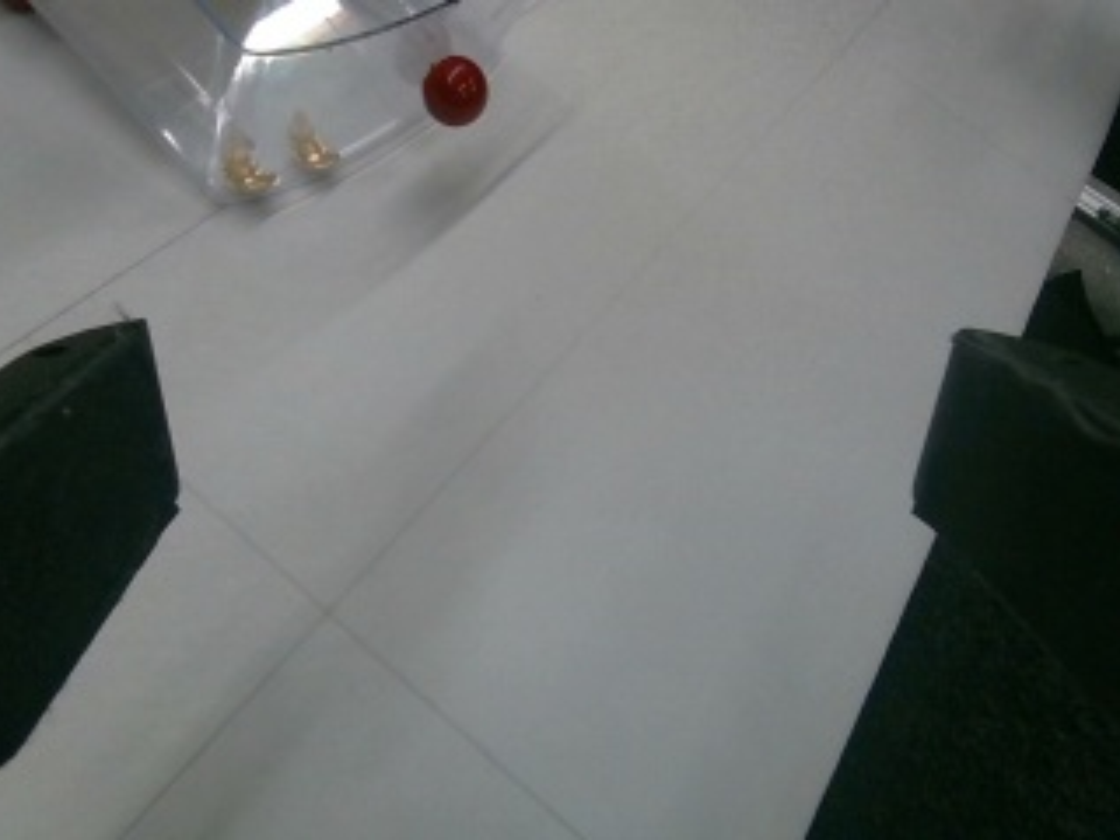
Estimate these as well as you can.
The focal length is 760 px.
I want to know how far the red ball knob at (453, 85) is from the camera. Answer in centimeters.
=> About 19.2 centimeters from the camera.
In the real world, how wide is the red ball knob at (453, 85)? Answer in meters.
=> I'd estimate 0.016 meters.
